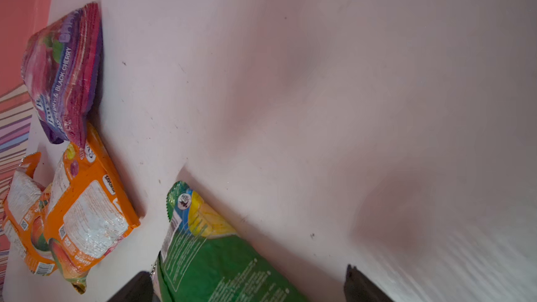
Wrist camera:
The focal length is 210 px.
Does moving the orange pouch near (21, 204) to the image centre require increasing its x-coordinate?
yes
In a 1x2 grid whose cells are indexed by decreasing x, which cell contains the bag near (61, 59), column 1 or column 0?
column 1
If you had to nudge the orange pouch into the gripper's reach, which direction, right or left, in the camera frame would you nudge it?
right
